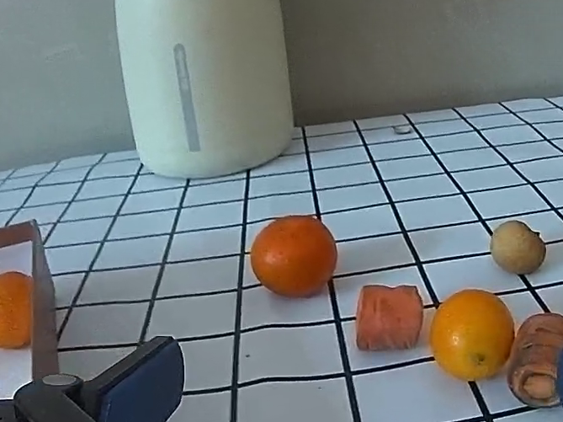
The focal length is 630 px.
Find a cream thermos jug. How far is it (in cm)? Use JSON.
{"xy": [200, 8], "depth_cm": 43.2}
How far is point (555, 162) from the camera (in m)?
0.454
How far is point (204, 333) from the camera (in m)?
0.289
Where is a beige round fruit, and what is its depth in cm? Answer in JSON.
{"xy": [517, 246], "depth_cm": 30.6}
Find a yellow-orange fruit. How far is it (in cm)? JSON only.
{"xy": [471, 334], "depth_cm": 23.1}
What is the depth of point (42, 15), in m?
0.534
